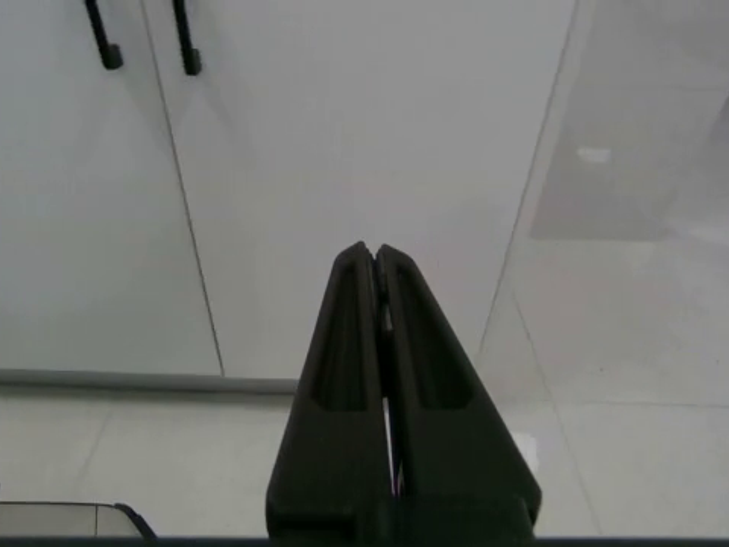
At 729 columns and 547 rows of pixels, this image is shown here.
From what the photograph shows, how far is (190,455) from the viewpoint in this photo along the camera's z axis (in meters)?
0.761

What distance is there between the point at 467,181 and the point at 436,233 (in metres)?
0.073

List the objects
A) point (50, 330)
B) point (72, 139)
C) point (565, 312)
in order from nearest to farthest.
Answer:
1. point (72, 139)
2. point (50, 330)
3. point (565, 312)

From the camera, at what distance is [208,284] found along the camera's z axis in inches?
25.72

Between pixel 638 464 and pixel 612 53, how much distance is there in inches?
32.08

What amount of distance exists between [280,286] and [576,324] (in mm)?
623

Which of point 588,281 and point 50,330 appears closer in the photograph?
point 50,330

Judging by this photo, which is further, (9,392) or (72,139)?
(9,392)

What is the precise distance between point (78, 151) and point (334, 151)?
0.286 meters

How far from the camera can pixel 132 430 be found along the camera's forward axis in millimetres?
785

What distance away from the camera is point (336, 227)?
582mm

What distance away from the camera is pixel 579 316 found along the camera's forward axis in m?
0.992

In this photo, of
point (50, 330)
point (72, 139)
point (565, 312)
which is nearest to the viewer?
point (72, 139)

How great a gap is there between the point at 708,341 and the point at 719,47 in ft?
1.997

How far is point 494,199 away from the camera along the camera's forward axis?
55.8cm

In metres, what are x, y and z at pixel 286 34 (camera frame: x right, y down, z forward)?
(-0.071, -0.216, 0.445)

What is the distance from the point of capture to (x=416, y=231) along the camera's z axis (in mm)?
585

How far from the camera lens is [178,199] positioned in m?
0.579

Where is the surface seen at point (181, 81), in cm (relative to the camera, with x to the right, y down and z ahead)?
(-17.8, -18.6, 47.4)

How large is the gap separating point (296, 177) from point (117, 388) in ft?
1.827

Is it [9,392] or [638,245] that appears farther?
[638,245]

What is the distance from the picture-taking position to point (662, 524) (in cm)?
72.6

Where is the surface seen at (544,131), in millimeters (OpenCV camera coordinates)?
(180, -142, 506)
